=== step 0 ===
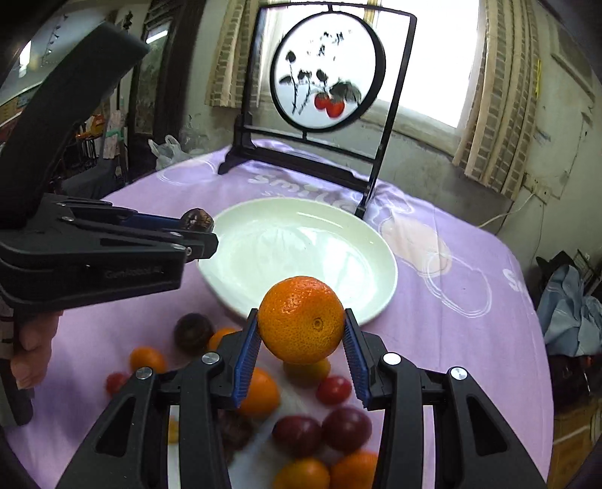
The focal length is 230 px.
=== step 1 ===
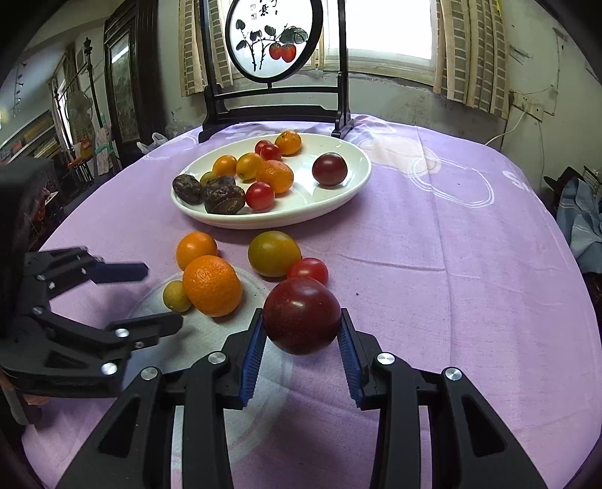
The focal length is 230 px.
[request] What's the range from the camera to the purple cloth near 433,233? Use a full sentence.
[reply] The scene depth at the purple cloth near 433,233 is 0.215 metres.
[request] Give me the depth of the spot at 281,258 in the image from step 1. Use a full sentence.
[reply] The camera sees the spot at 281,258 in the image from step 1 at a depth of 0.172 metres.
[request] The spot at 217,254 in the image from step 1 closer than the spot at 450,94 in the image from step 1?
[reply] Yes
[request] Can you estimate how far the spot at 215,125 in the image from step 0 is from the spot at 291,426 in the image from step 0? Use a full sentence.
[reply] distance from the spot at 291,426 in the image from step 0 to the spot at 215,125 in the image from step 0 is roughly 1.533 metres
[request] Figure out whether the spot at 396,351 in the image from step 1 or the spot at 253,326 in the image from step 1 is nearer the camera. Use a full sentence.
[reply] Of the spot at 253,326 in the image from step 1 and the spot at 396,351 in the image from step 1, the camera is closer to the spot at 253,326 in the image from step 1.
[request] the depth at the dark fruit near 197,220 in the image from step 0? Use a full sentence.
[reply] The range from the camera to the dark fruit near 197,220 in the image from step 0 is 0.150 metres.
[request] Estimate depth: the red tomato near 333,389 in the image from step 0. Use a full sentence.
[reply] The image puts the red tomato near 333,389 in the image from step 0 at a depth of 0.170 metres.
